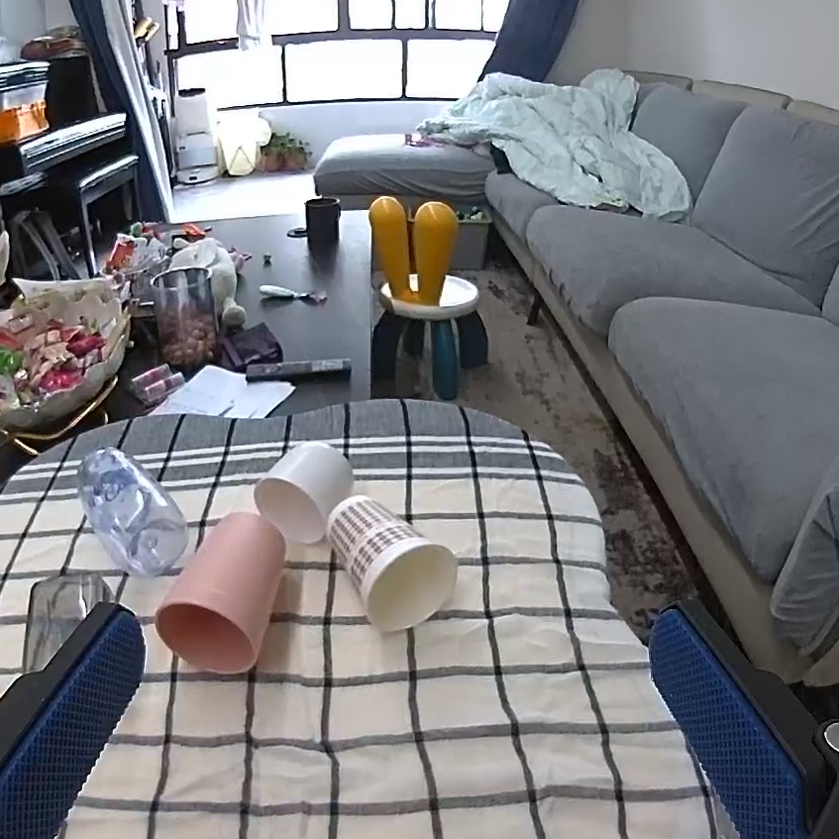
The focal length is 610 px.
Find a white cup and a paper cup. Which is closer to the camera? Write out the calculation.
White cup: at (313, 477), depth ≈ 47.0 cm
Paper cup: at (400, 572), depth ≈ 39.9 cm
Depths: 39.9 < 47.0
Closer: paper cup
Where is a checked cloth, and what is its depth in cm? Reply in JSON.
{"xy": [467, 822], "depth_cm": 30.2}
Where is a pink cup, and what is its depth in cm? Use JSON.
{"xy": [219, 634], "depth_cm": 39.1}
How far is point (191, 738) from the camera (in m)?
0.346
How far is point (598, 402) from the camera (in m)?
1.578
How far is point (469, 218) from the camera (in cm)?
236.2
